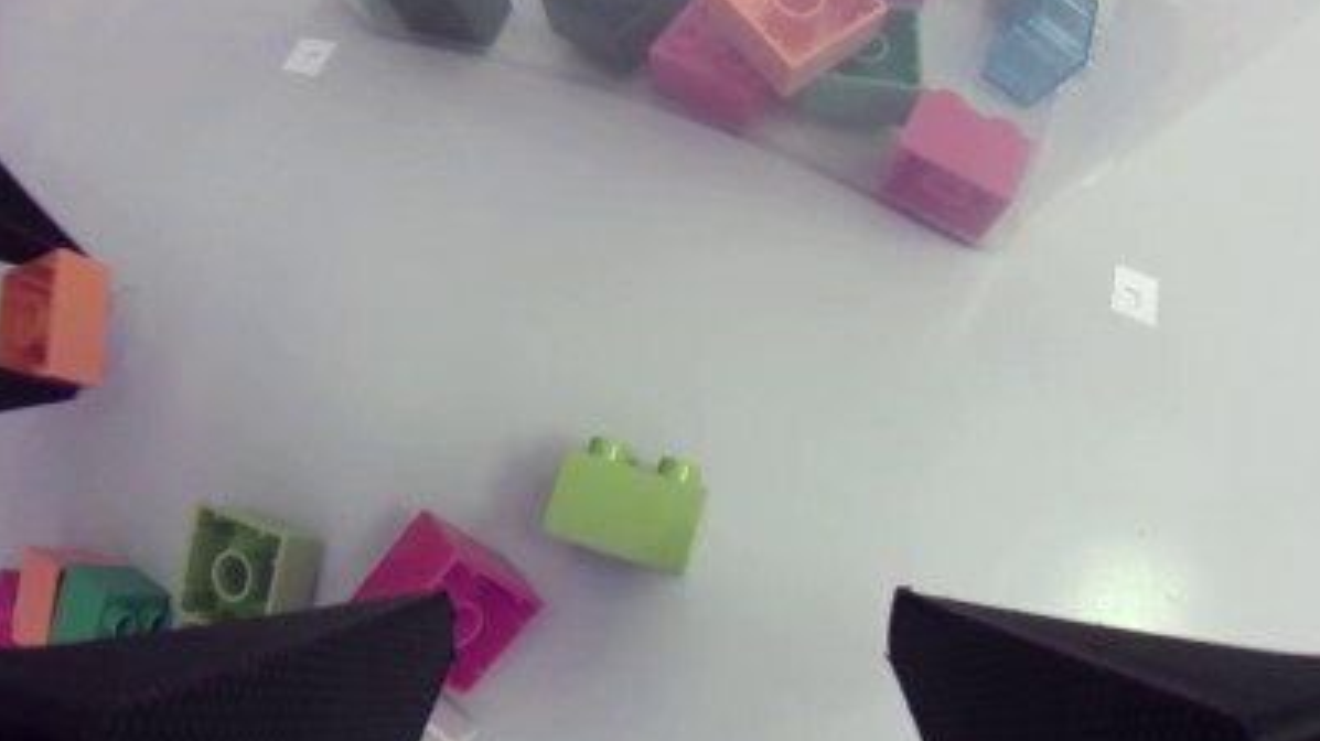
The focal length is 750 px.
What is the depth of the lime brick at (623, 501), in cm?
15.8
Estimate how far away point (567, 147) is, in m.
0.207
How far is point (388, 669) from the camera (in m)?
0.082
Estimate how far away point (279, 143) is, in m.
0.214
